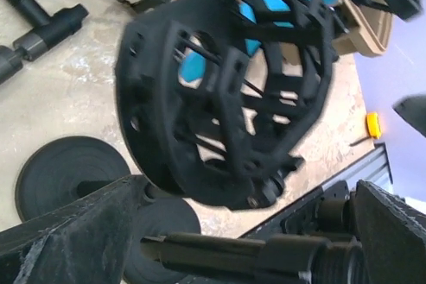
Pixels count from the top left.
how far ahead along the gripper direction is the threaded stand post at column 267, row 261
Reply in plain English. To be level with the threaded stand post at column 267, row 261, the gripper must still advance 1.7 cm.
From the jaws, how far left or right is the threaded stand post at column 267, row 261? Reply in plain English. The off-center distance of the threaded stand post at column 267, row 261 from the gripper centerline is 0.8 cm right.
